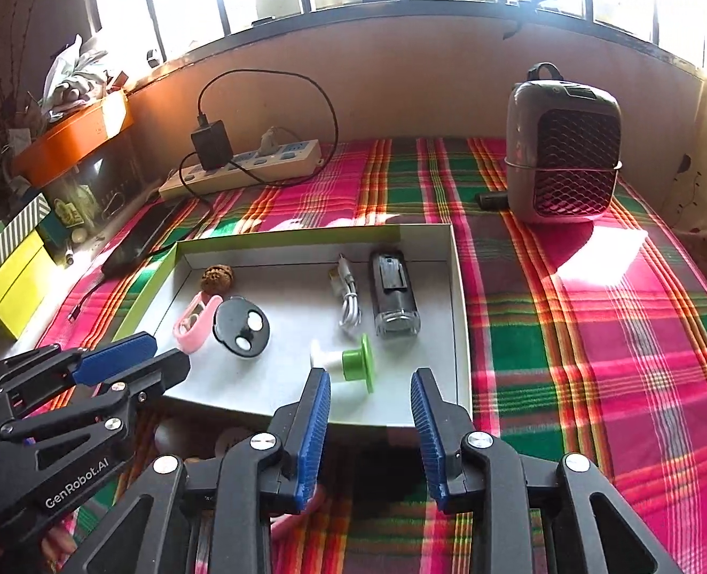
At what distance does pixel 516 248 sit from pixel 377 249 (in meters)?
0.12

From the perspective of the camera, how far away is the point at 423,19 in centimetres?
32.9

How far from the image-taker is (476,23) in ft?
1.03

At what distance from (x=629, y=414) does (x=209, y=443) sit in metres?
0.26

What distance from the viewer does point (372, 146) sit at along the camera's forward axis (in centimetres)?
45.2

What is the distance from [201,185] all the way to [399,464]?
0.43 m

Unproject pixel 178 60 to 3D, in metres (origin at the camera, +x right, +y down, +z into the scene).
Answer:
(-0.307, -0.392, 0.408)

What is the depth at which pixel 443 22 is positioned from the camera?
0.33 meters

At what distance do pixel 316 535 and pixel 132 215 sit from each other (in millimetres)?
561

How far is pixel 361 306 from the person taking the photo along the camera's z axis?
0.23m

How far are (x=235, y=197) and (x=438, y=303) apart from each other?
0.31 meters

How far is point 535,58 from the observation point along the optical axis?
32.6 cm

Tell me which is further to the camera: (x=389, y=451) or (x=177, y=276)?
(x=177, y=276)

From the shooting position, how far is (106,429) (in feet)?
0.28

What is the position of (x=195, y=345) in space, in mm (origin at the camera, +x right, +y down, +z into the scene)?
(-116, 42, 219)

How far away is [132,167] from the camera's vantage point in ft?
1.65

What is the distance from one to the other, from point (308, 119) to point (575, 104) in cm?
39.1

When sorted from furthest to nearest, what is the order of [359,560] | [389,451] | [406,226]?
1. [406,226]
2. [389,451]
3. [359,560]

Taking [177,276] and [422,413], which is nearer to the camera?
[422,413]

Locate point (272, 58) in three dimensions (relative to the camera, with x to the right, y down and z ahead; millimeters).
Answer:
(-126, -347, 400)

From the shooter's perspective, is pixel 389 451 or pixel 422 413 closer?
pixel 422 413

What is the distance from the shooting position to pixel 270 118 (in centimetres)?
47.0

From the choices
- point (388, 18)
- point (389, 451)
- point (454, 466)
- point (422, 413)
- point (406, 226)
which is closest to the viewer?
point (454, 466)
